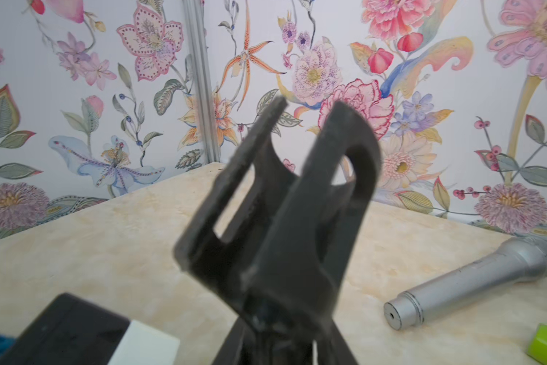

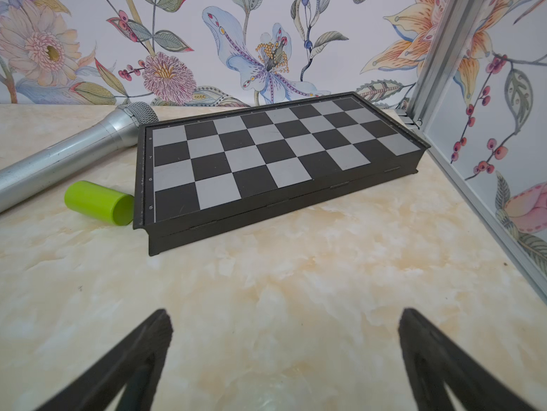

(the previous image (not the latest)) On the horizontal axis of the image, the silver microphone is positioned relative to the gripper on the right.
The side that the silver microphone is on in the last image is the left.
